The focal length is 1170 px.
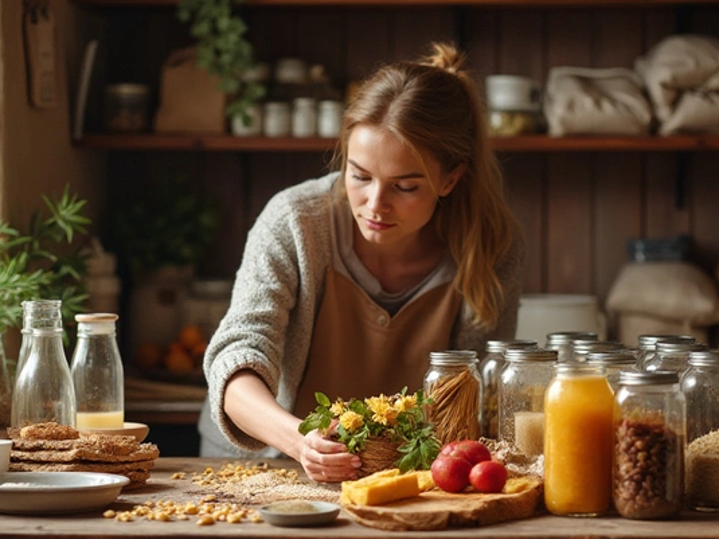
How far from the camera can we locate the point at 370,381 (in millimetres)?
2482

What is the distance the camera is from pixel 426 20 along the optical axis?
3.82 metres

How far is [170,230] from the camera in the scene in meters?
3.68

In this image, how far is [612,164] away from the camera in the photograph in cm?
383

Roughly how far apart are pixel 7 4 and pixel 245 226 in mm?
1194

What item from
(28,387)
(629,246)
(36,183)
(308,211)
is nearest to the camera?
(28,387)

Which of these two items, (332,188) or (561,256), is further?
(561,256)

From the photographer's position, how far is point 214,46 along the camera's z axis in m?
3.54

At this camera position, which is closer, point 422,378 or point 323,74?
point 422,378

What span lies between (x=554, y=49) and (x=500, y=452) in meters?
2.31

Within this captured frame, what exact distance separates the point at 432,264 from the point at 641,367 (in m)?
0.71

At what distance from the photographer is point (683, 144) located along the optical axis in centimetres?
348

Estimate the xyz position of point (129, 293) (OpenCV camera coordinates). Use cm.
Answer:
(-74, 8, 376)

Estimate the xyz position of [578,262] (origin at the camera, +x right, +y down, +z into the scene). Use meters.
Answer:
(0.72, -0.02, 3.86)

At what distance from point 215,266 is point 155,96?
591mm

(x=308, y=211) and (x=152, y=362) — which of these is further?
(x=152, y=362)

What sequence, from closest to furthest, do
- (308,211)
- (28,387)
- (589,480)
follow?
1. (589,480)
2. (28,387)
3. (308,211)

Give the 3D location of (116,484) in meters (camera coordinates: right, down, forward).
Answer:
(-0.34, 0.30, 1.64)

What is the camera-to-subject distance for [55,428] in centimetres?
185

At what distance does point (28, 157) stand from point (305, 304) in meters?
1.12

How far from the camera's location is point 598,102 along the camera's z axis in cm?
347

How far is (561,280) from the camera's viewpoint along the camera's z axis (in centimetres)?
386

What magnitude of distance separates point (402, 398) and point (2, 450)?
606mm
